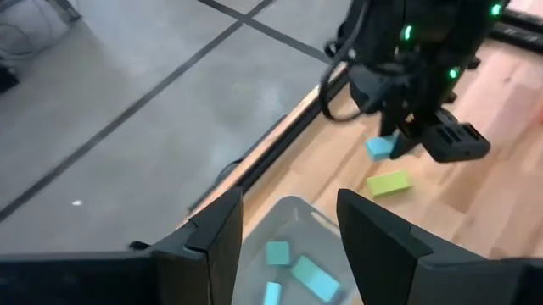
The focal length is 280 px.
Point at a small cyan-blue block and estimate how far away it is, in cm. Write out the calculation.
Location: (379, 148)
Endpoints: (381, 137), (385, 159)
Apparent size = √((385 − 381)² + (159 − 137)²) = 22 px
Actual size ≈ 3.1 cm
Depth = focal length × actual size ÷ apparent size = 280 × 3.1 ÷ 22 = 39.5 cm
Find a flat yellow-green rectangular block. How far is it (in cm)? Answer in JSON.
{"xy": [389, 183], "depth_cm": 41.6}
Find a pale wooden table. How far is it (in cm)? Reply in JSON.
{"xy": [475, 169], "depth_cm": 42.5}
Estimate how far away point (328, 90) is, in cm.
51.9
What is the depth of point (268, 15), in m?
2.065
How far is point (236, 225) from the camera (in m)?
0.089
